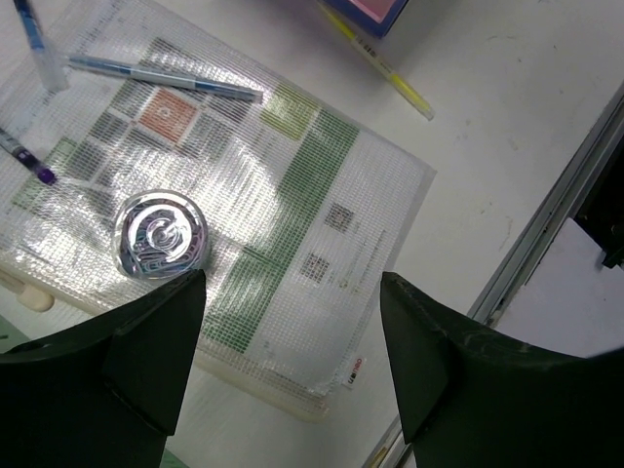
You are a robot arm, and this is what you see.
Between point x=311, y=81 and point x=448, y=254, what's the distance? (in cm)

19.3

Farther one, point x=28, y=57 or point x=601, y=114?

point x=601, y=114

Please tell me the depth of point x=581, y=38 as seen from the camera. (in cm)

41.2

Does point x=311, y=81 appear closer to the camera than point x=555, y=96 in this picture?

Yep

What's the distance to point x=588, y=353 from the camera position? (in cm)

34.4

